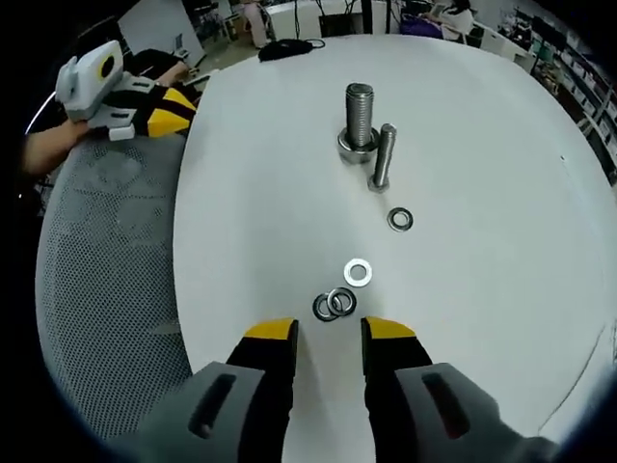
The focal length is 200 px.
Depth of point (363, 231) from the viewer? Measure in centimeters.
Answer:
15
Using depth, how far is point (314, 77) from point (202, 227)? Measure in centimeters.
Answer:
26
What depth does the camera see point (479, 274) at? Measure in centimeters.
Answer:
12
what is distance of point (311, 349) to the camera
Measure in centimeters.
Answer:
12
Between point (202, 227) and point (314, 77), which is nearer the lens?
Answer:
point (202, 227)
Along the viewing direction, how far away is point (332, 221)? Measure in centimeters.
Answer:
15
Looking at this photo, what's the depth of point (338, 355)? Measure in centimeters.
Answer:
12
